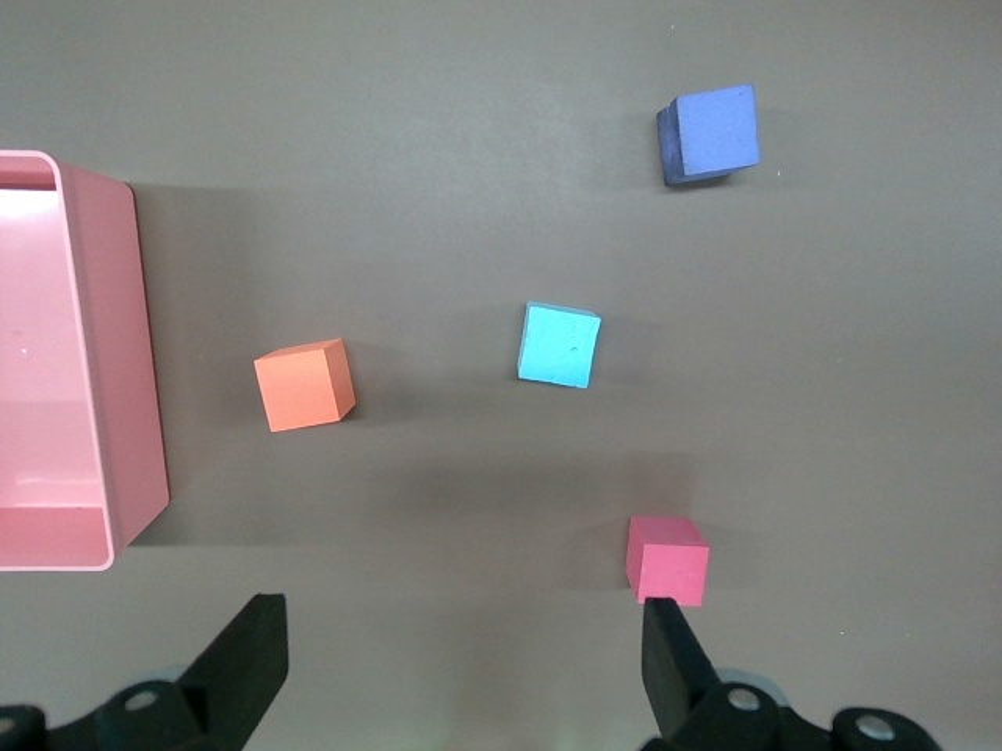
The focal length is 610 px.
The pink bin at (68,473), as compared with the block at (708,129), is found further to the left in the image.
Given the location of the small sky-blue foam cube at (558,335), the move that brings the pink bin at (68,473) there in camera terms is 46.0 centimeters right, 12.5 centimeters up and 8.2 centimeters back.
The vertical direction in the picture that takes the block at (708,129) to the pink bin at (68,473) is down.
